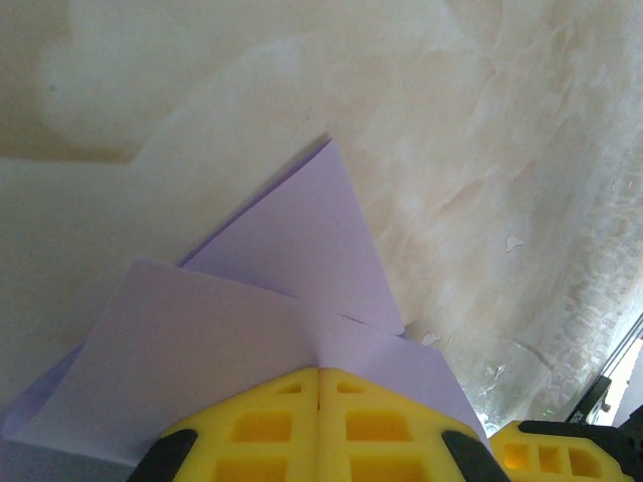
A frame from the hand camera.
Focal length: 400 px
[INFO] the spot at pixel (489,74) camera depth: 4.0 in
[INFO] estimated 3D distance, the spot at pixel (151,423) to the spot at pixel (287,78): 2.4 in
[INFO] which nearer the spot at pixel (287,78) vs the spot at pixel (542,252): The spot at pixel (287,78)
